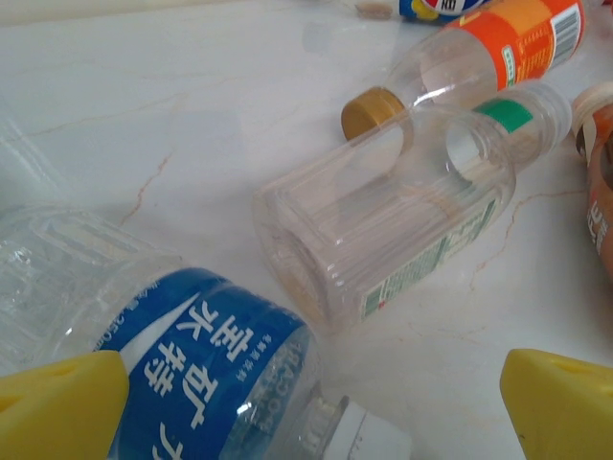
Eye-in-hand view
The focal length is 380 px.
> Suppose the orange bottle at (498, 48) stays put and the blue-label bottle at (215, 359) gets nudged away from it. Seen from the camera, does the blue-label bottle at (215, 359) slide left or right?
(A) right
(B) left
(B) left
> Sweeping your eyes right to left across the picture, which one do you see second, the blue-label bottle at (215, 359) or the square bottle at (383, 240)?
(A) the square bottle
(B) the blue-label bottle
(B) the blue-label bottle
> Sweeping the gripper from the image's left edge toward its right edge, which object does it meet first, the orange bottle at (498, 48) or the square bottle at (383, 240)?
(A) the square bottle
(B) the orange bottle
(A) the square bottle
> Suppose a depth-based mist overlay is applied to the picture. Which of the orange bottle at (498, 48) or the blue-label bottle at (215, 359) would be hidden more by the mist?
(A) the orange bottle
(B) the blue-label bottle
(A) the orange bottle
